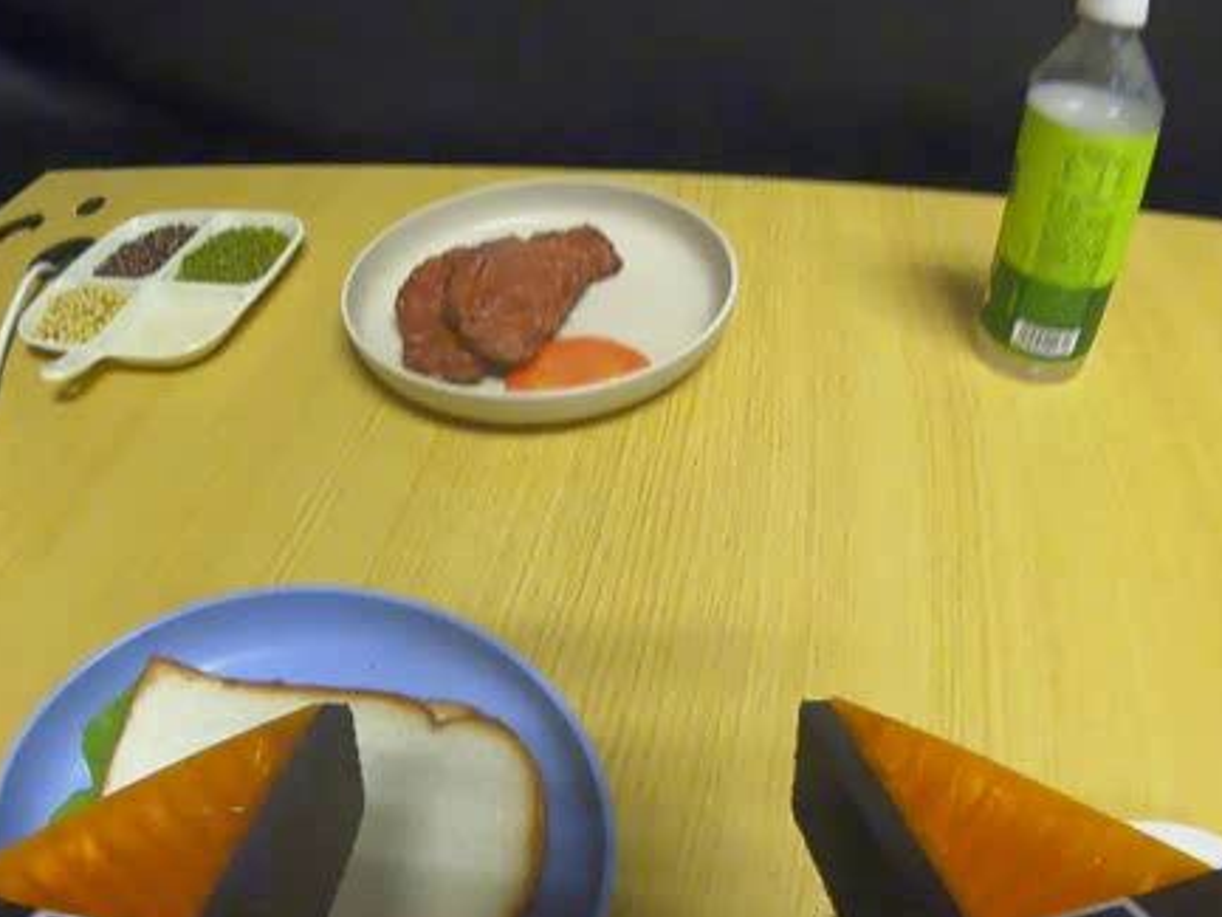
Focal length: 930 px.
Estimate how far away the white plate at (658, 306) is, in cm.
50.1
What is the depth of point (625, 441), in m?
0.418
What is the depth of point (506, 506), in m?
0.388
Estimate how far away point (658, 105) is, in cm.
63.8
